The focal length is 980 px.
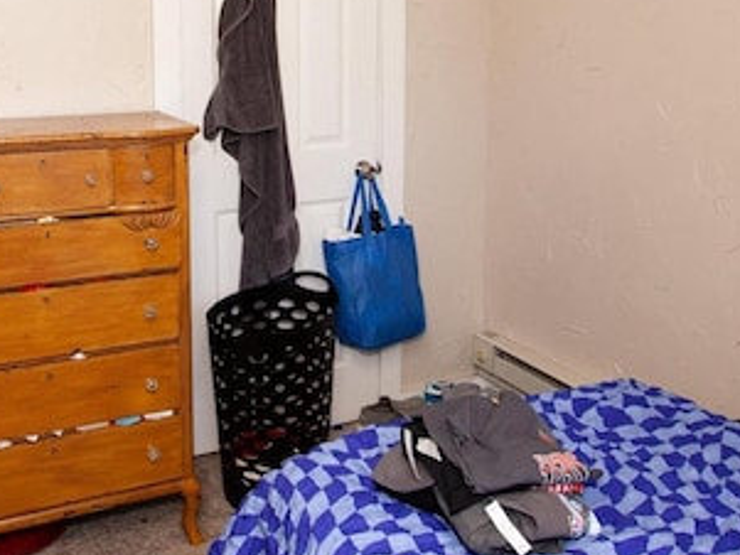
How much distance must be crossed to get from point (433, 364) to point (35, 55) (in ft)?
6.19

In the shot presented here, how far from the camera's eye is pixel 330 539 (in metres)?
1.92

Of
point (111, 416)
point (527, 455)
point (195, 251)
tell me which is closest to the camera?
point (527, 455)

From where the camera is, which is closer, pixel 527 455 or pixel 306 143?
pixel 527 455

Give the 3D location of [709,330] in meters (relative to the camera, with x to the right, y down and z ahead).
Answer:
(0.97, 0.15, 2.95)

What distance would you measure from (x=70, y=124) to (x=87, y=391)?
75 centimetres

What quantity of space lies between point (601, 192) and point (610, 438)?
3.71 ft

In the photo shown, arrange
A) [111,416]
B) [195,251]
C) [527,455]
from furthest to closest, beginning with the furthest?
[195,251] → [111,416] → [527,455]

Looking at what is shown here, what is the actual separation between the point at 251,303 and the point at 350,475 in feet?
4.16

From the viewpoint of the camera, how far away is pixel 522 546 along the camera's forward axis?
71.9 inches

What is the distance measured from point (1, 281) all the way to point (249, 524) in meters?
0.90

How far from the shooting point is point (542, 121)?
348 centimetres

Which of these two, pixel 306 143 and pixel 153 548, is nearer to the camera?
pixel 153 548

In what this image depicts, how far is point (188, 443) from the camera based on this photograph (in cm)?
281

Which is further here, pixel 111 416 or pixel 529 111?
pixel 529 111

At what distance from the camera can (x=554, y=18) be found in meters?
3.37

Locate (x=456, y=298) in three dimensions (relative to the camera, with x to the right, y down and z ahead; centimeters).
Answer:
(32, 8, 384)

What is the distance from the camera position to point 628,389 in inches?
103

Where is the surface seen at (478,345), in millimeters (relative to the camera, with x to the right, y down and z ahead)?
(410, 255, 3865)

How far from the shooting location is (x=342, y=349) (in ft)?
11.8

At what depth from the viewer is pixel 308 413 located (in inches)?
122

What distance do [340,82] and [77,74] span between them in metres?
0.94

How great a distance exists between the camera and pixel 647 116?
3054 mm
